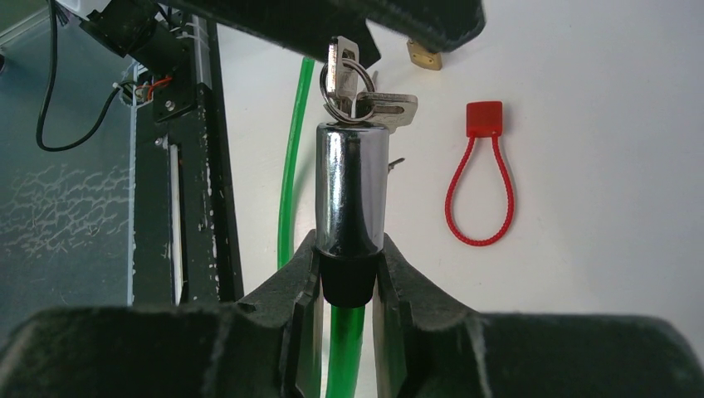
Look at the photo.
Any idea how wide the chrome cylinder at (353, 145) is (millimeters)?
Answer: 20 mm, roughly.
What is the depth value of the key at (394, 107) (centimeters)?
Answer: 10.3 cm or so.
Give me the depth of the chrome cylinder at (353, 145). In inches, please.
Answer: Looks like 3.8 in.
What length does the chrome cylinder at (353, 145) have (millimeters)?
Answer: I'd say 38 mm.
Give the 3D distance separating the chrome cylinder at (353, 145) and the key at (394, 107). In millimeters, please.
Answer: 18 mm or so.
